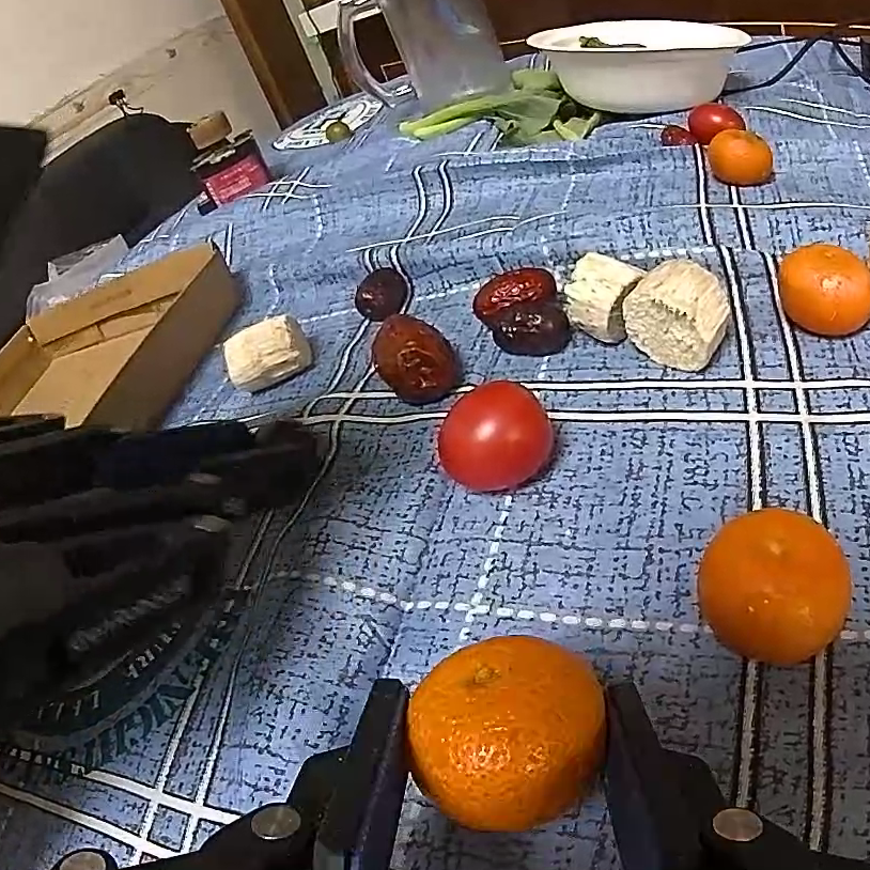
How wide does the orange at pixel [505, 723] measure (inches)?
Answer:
approximately 1.3 inches
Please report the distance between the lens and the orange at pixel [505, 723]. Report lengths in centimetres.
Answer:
approximately 9.9 centimetres
